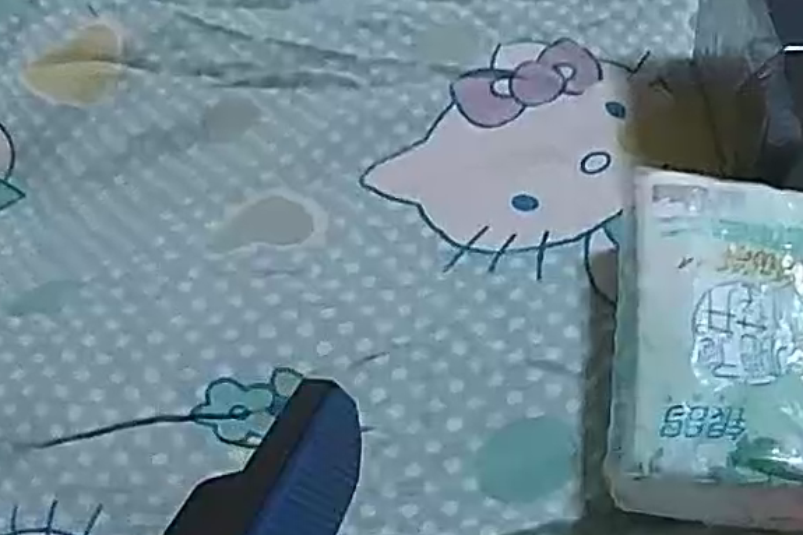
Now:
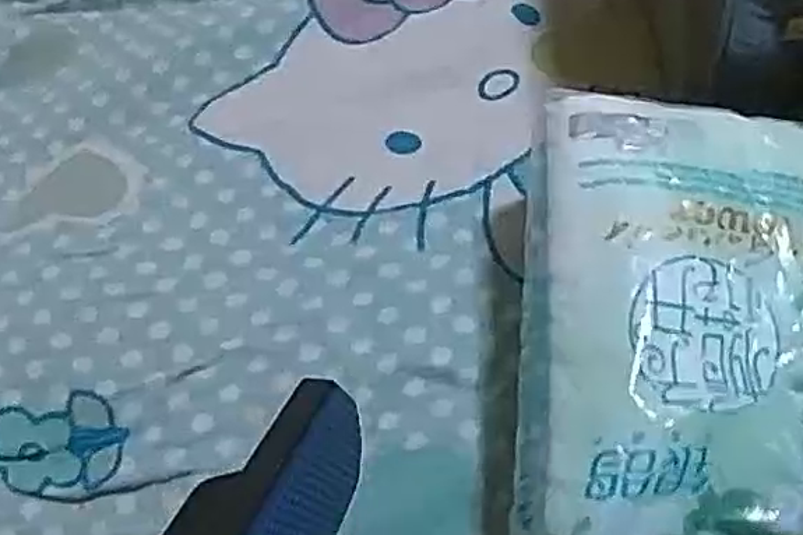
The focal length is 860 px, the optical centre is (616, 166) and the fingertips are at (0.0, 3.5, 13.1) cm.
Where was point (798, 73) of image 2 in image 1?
out of view
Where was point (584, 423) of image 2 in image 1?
[659, 388]
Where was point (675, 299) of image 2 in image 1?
[723, 309]
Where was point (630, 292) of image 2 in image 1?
[692, 303]
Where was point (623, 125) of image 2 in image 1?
[689, 193]
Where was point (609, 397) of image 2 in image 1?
[677, 371]
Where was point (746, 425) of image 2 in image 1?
[770, 395]
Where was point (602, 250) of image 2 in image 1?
[674, 276]
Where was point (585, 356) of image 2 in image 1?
[661, 344]
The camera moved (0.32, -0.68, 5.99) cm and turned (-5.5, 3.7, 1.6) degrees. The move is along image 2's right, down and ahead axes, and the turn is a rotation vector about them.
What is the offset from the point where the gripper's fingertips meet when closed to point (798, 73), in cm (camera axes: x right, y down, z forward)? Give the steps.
In image 1: out of view, so can't triangulate
Depth ≈ 15.4 cm
Right of the camera = (x - centre x) · depth / focal length = (798 - 616) · 15.4 / 860 = 3.3 cm
Down from the camera = (y - centre y) · depth / focal length = (73 - 166) · 15.4 / 860 = -1.7 cm
From the fingertips = (right, down, depth) - fingertips = (3.3, -1.7, 15.4) - (0.0, 3.5, 13.1) = (3.3, -5.2, 2.3) cm
Between the fingers? no
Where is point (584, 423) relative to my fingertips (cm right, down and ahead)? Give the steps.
In image 1: (659, 388)
Lens distortion: small
Without the rotation = (659, 388) rotated by (5.5, -3.7, -1.6) degrees = (608, 301)
Parallax in y = 301 - 423 = -122 px
Pixels from centre = 301 - 166 = 135 px
Depth = (focal length · move down - pixels from centre · move ahead) / parallax = (860 · (-0.68) - 135 · 5.99) / (-122) = (-584.8 - 808.65) / (-122) = -1393.45 / (-122) = 11.4 cm
Right of the camera = (x - centre x) · depth / focal length = (584 - 616) · 11.4 / 860 = -0.4 cm
Down from the camera = (y - centre y) · depth / focal length = (423 - 166) · 11.4 / 860 = 3.4 cm
From the fingertips = (right, down, depth) - fingertips = (-0.4, 3.4, 11.4) - (0.0, 3.5, 13.1) = (-0.4, -0.1, -1.7) cm
Between the fingers? yes
